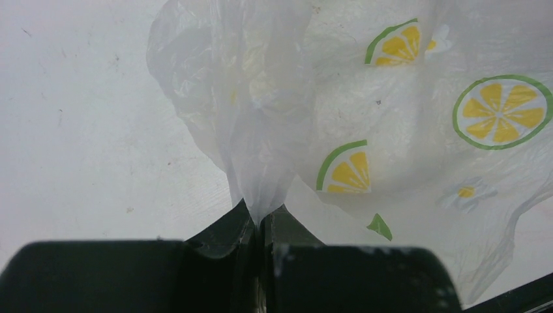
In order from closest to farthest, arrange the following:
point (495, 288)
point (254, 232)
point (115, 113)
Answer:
point (254, 232) < point (495, 288) < point (115, 113)

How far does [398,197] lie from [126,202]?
0.998 feet

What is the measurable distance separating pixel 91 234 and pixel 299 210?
24.9 centimetres

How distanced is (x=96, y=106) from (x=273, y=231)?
34.6cm

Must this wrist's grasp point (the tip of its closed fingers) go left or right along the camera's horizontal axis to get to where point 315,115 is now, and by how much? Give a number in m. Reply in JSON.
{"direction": "right", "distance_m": 0.049}

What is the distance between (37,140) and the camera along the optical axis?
0.35m

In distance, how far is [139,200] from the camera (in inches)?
12.86

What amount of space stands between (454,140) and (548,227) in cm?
11.9

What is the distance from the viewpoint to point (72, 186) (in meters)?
0.34

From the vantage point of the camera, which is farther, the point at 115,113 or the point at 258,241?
the point at 115,113

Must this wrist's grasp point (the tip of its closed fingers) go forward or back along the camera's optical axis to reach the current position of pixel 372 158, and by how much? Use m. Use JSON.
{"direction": "forward", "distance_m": 0.143}

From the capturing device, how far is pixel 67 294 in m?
0.03

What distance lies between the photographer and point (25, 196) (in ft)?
1.14

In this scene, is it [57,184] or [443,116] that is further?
[57,184]

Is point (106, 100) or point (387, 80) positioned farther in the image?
point (106, 100)

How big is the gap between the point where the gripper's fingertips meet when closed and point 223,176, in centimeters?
17.4

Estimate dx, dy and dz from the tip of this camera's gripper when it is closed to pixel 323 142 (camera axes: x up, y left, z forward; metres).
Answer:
(0.036, -0.057, 0.152)

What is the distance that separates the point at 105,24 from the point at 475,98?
426 millimetres

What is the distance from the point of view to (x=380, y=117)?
0.29 meters

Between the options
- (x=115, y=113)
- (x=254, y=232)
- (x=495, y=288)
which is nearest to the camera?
(x=254, y=232)

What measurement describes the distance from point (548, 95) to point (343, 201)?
0.666ft

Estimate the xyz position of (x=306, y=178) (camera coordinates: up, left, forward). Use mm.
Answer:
(-19, -33, 298)

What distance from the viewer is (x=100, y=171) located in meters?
0.34

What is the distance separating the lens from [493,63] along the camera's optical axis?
0.912ft

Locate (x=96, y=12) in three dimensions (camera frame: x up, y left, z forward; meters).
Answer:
(0.184, 0.223, 0.348)

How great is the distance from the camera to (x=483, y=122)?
0.892 ft

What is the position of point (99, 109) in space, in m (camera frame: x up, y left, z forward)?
(0.062, 0.213, 0.340)
